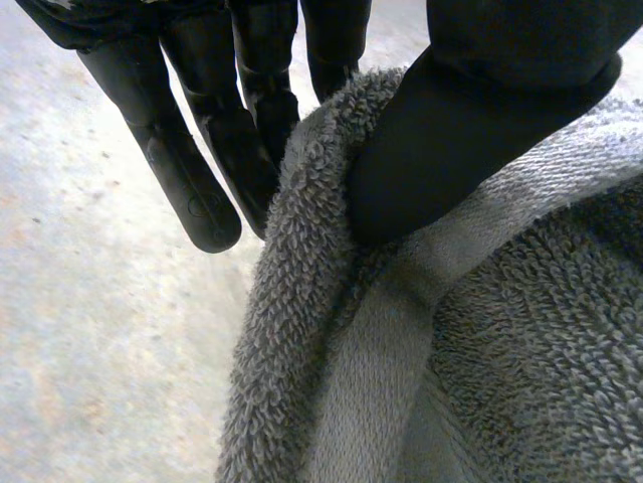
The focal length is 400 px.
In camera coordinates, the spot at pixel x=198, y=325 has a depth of 28in.
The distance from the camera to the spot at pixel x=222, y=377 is 28in.
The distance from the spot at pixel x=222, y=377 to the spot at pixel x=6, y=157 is 21in.
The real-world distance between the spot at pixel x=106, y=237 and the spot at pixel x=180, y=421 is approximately 14in.
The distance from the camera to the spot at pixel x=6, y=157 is 27in.
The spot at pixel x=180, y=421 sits 26in from the camera.
